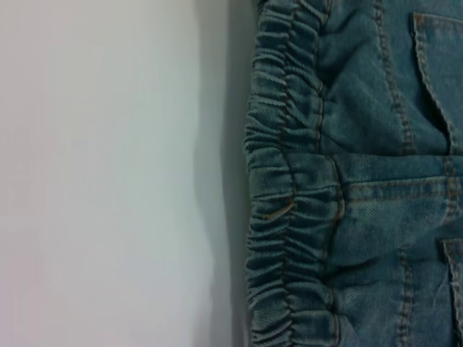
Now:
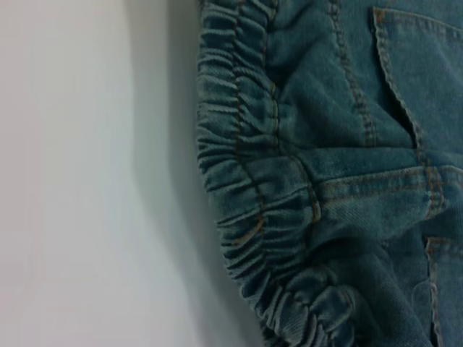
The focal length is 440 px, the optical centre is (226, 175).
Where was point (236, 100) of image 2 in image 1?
[285, 95]
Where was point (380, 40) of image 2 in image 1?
[419, 43]
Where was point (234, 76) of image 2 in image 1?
[285, 73]
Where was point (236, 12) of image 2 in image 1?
[291, 17]
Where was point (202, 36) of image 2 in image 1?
[258, 38]
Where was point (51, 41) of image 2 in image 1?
[129, 40]
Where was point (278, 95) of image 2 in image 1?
[325, 93]
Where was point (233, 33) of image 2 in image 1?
[286, 36]
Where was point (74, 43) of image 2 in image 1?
[148, 41]
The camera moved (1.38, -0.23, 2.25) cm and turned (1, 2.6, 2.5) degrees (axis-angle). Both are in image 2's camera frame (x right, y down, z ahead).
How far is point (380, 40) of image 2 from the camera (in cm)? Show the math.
In image 1: (419, 43)
Lens distortion: small
With the camera's turn undone = (419, 43) rotated by (-1, -2.6, -2.5) degrees = (389, 46)
Shift in x = 389 - 380 = 9 px, too small to triangulate
Depth ≈ 26.7 cm
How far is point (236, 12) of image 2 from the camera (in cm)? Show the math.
In image 1: (291, 17)
Lens distortion: small
With the camera's turn undone = (291, 17) rotated by (-1, -2.6, -2.5) degrees = (264, 24)
Shift in x = 264 - 236 = 28 px
Pixels from centre = 264 - 226 = 38 px
Depth = (focal length · move right - pixels from centre · move ahead) / shift = (440 · 1.38 - 38 · 2.25) / 28 = (607.2 - 85.5) / 28 = 521.7 / 28 = 18.6 cm
